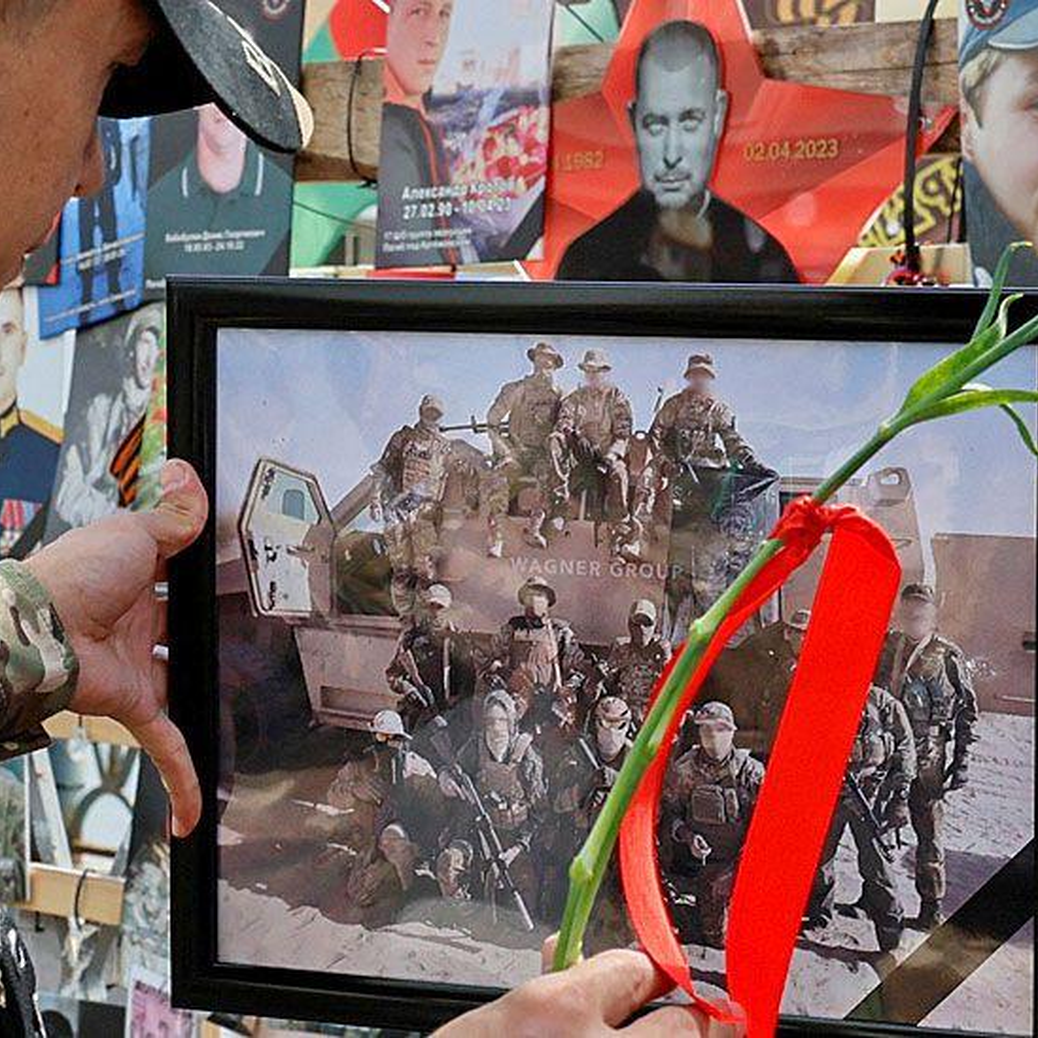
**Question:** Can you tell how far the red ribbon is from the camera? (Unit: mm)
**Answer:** 1143 mm

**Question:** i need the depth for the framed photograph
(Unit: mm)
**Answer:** 1290 mm

